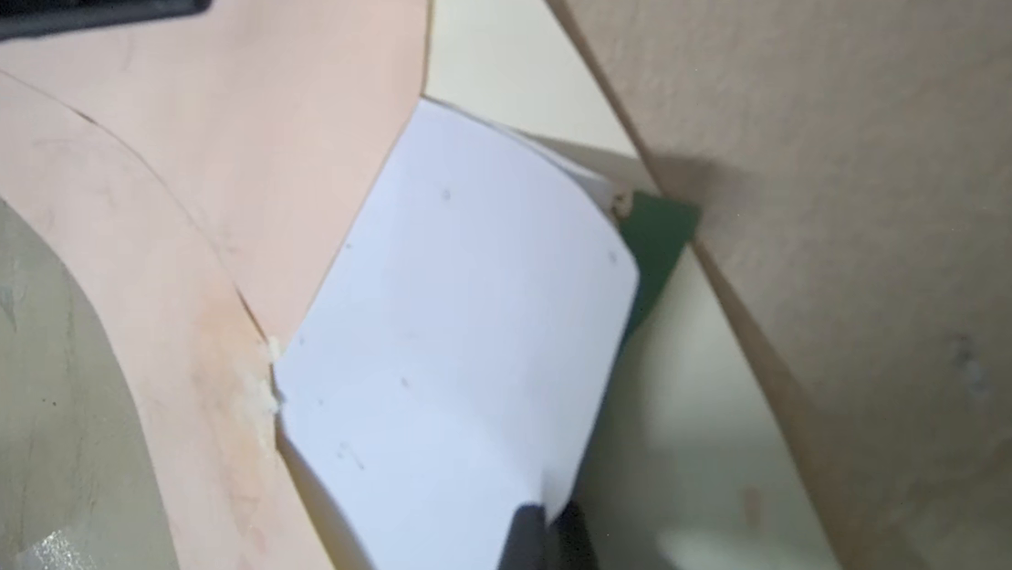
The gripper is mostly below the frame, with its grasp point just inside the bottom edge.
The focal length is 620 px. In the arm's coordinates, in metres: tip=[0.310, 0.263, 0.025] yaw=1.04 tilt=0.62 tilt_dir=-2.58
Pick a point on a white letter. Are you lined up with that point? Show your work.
White letter: at (457, 338)
Going straight down, the gripper lands at: (560, 522)
Offset right in the image ≈ -0.017 m
Offset up in the image ≈ 0.027 m
Image right, in the arm's axes = (cos(yaw), sin(yaw)) = (cos(1.04), sin(1.04)) = (0.506, 0.862)
Image up, in the arm's axes = (-sin(yaw), cos(yaw)) = (-0.862, 0.506)
Move = offset right * image right + offset up * image up = -0.017 * (0.506, 0.862) + 0.027 * (-0.862, 0.506) = (-0.032, -0.001) m
Target = tip + move = (0.310, 0.263) + (-0.032, -0.001) = (0.278, 0.262) m
Length of the move = sqrt((-0.032)^2 + (-0.001)^2) = 0.032 m
Lined up (within 0.02 m)? 0.032 >= 0.02, so no
